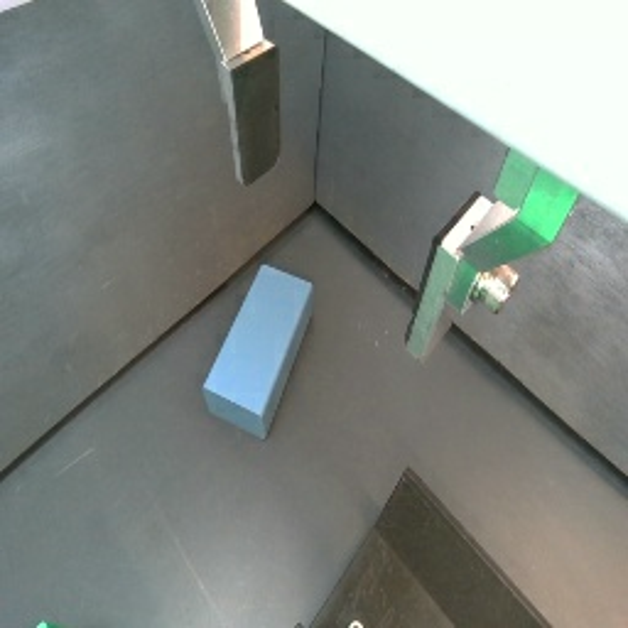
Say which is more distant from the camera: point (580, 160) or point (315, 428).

Point (315, 428).

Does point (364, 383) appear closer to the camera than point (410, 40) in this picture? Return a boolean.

False

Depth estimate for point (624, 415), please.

About 27.4 centimetres.

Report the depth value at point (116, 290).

About 31.0 centimetres.

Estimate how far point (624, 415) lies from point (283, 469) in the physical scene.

About 24.8 centimetres.

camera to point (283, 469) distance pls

About 28.5 centimetres.

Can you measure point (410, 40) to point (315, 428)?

About 25.1 centimetres.

